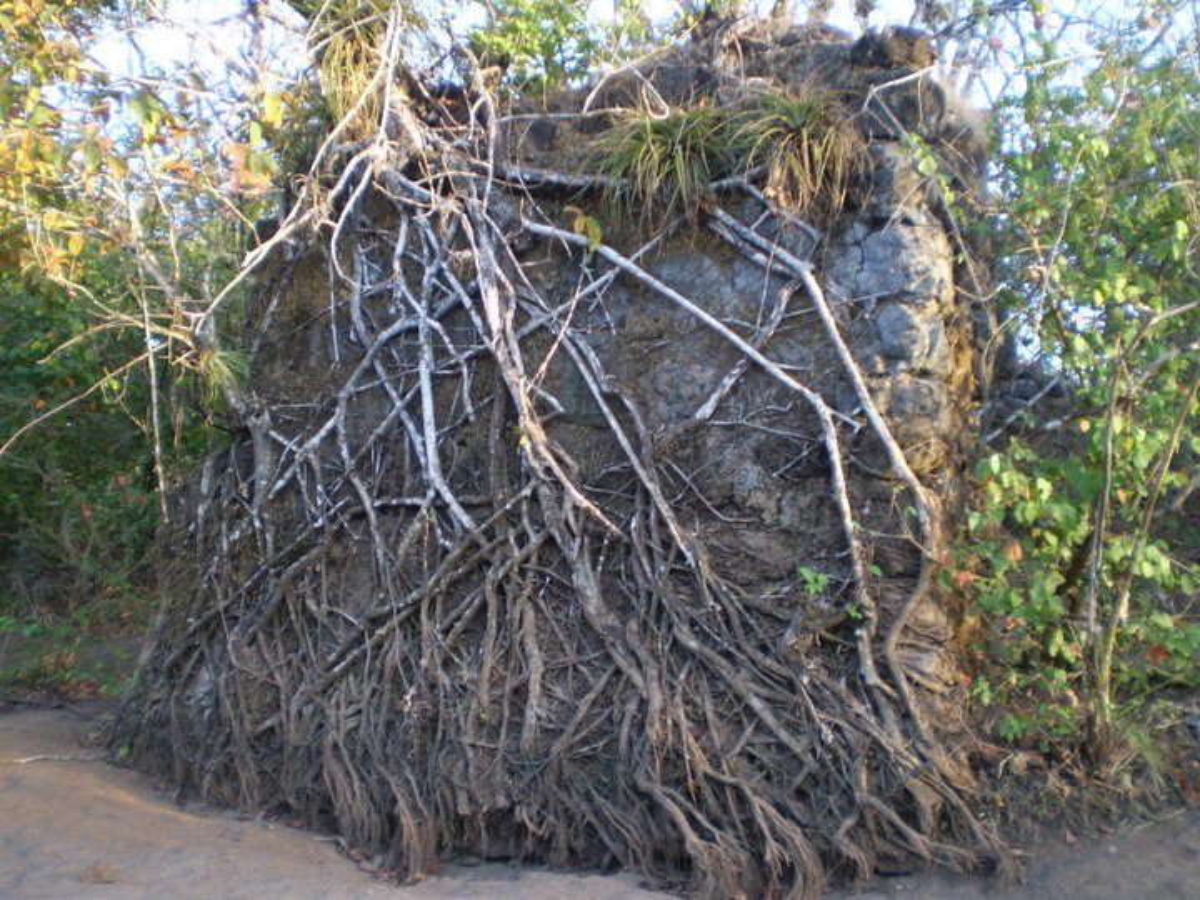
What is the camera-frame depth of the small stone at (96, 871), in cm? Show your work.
Edge pixels: (80, 873), (117, 873)
Real span across the line of sight ≈ 14.9 cm
Span in the image = 117 - 80 = 37 px
Focal length ≈ 1200 px
Distance from the camera = focal length × real span / span in the image = 1200 × 14.9 / 37 = 483.2 cm
